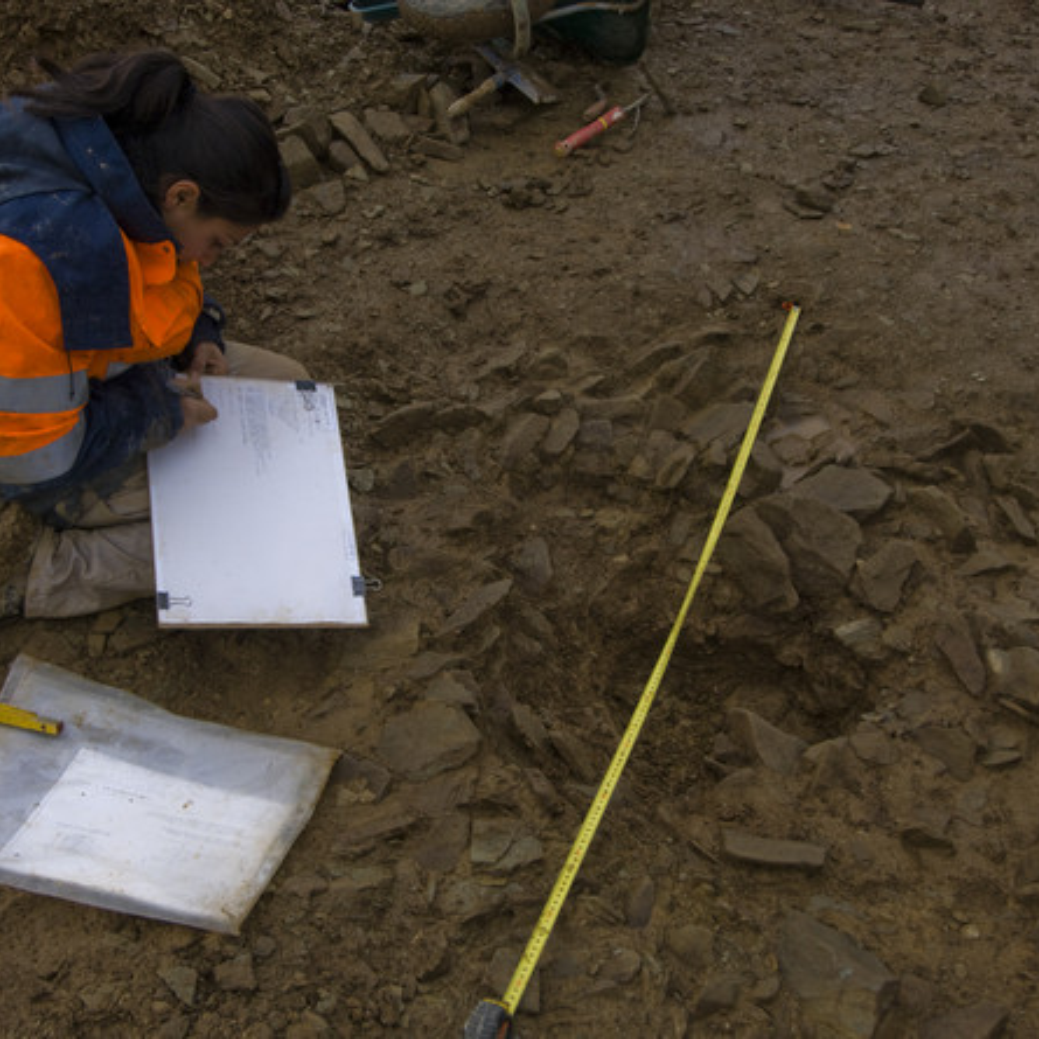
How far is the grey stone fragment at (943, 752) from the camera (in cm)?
294.7
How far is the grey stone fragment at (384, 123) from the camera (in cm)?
509.4
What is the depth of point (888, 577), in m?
3.318
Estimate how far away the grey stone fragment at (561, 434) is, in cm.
374.9
